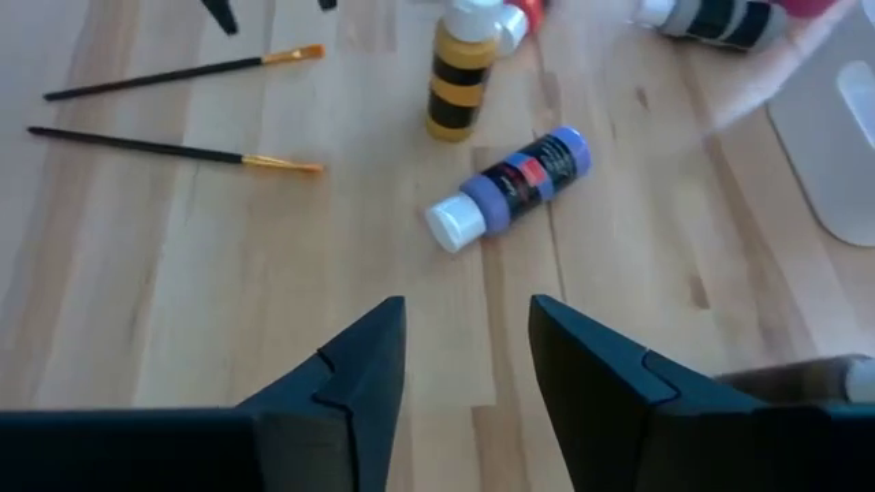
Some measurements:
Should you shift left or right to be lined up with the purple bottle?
Right.
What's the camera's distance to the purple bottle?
About 24.0cm.
